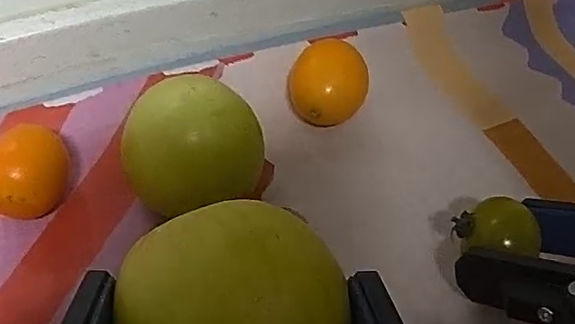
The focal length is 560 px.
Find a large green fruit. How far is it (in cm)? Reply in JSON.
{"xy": [189, 141], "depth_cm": 17.6}
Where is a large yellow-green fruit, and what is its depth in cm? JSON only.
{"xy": [229, 301], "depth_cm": 9.7}
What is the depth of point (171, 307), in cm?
9.8
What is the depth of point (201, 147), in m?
0.177
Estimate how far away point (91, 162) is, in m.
0.213
